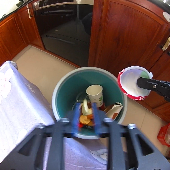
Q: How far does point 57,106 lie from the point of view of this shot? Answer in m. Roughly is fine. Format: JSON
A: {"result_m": 0.23}
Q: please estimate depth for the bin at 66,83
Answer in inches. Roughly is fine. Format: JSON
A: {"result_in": 11}
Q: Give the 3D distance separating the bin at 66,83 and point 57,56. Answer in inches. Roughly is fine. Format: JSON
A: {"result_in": 25}
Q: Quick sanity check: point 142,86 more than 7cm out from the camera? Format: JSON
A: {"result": true}
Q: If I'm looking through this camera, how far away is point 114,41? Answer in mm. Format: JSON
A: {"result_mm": 341}
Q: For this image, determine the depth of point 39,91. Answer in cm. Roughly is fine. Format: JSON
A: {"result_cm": 43}
